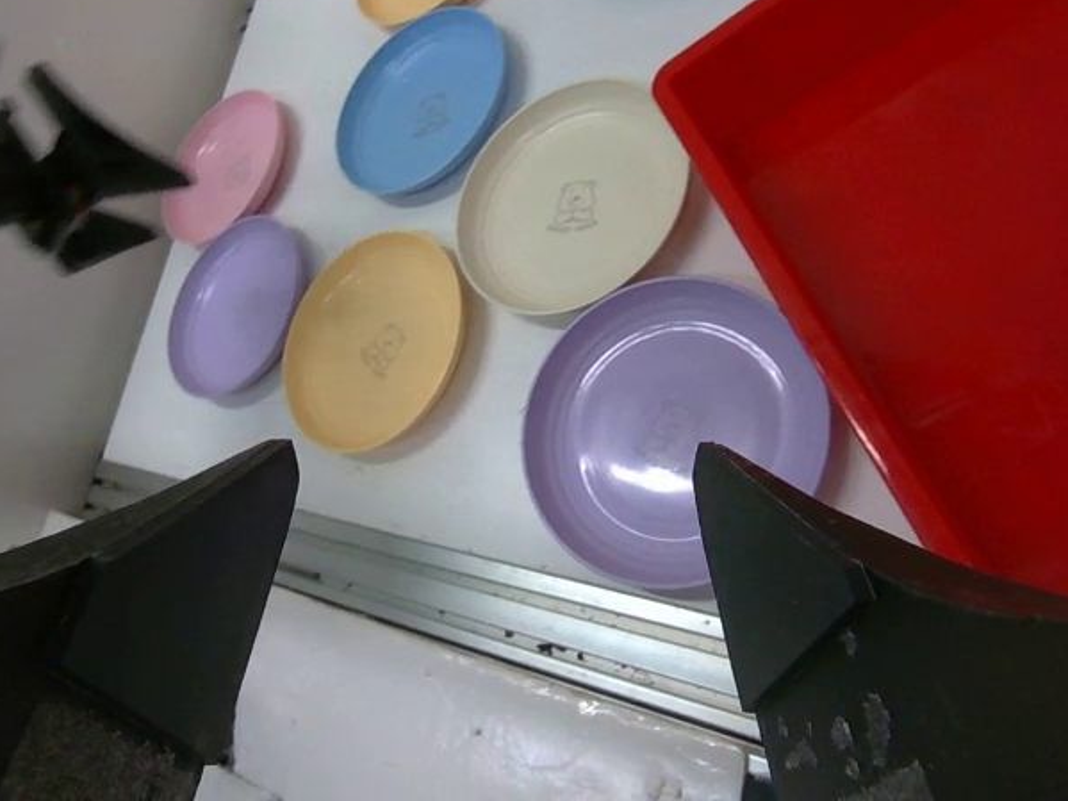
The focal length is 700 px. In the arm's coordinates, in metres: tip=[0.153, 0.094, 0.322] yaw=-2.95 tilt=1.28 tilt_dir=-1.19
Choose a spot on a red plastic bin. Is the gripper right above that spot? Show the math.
Red plastic bin: at (872, 122)
Where the gripper would land: (797, 563)
Error right in the image ≈ 0.082 m
Error up in the image ≈ 0.270 m
Image right, in the arm's axes = (cos(yaw), sin(yaw)) = (cos(-2.95), sin(-2.95)) = (-0.982, -0.190)
Image up, in the arm's axes = (-sin(yaw), cos(yaw)) = (0.190, -0.982)
Move = error right * image right + error up * image up = 0.082 * (-0.982, -0.190) + 0.270 * (0.190, -0.982) = (-0.029, -0.281) m
New position = tip + move = (0.153, 0.094) + (-0.029, -0.281) = (0.124, -0.187) m
Length of the move = sqrt((-0.029)^2 + (-0.281)^2) = 0.282 m
Lined up (within 0.02 m)? 0.282 >= 0.02, so no
